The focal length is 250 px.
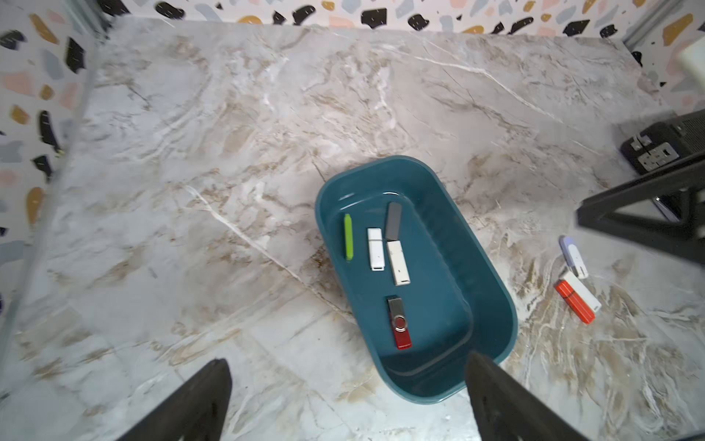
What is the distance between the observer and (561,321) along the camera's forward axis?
32.9cm

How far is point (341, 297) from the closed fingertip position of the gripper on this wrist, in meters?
0.21

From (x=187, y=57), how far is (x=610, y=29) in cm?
93.3

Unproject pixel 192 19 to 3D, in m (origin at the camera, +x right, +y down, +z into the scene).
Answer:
(-0.289, -0.357, 0.455)

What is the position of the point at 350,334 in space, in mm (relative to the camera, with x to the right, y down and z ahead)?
(1, 119, 292)

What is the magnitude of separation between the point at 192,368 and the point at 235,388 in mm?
50

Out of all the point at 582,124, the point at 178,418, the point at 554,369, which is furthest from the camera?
the point at 582,124

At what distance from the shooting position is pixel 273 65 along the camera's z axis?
431 mm

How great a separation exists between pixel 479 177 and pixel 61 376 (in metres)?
0.56

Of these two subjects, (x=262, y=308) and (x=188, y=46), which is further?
(x=188, y=46)

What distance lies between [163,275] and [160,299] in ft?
0.09

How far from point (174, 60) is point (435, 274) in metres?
0.52

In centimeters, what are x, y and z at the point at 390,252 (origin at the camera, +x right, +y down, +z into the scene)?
(5.4, 3.3, 32.7)

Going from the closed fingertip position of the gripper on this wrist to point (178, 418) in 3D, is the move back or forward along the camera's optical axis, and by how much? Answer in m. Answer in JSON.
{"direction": "back", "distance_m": 0.028}

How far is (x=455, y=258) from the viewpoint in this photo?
0.32 meters

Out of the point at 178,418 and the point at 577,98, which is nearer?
the point at 178,418

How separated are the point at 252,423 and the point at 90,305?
216 mm

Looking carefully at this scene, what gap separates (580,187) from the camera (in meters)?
0.42

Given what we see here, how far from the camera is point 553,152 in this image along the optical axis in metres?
0.44

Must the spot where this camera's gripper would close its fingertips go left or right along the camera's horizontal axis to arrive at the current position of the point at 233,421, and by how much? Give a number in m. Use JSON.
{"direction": "left", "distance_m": 0.118}

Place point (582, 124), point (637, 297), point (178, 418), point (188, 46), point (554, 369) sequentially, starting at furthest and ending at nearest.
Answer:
point (582, 124) → point (188, 46) → point (637, 297) → point (554, 369) → point (178, 418)

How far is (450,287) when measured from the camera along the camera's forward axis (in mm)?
323

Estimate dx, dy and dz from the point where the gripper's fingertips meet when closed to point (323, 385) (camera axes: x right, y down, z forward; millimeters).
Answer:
(-29, 113, 175)

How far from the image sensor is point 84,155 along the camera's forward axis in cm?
33.2

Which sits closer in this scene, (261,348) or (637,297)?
(261,348)

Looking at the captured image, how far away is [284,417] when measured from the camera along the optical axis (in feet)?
0.84

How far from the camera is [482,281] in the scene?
29.1 cm
